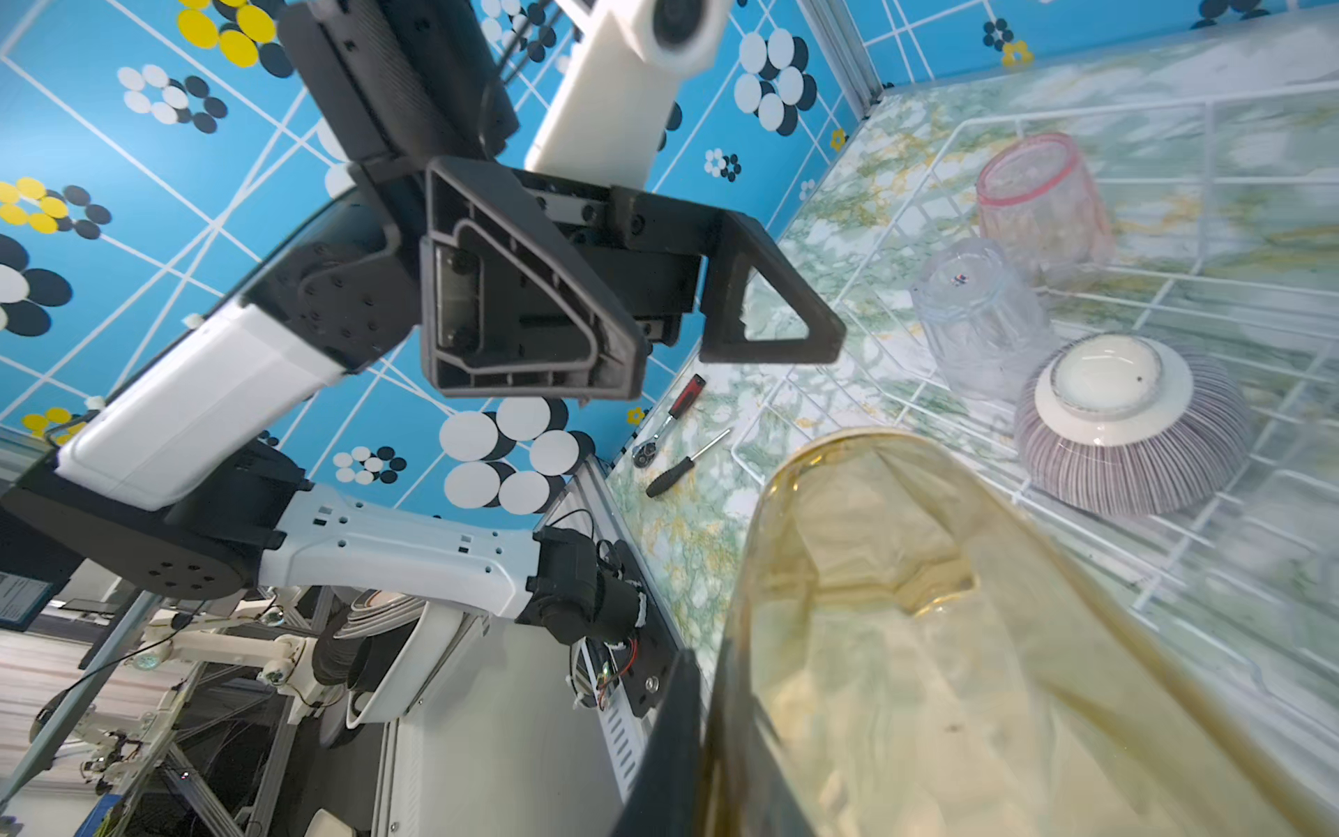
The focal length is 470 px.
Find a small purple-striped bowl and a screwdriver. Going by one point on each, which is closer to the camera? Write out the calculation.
Small purple-striped bowl: pixel (1132, 420), depth ≈ 25.3 cm
Screwdriver: pixel (662, 483), depth ≈ 60.5 cm
Compare the depths: 25.3 < 60.5
Answer: small purple-striped bowl
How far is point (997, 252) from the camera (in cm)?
31.8
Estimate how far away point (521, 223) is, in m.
0.120
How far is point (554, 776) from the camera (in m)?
0.506
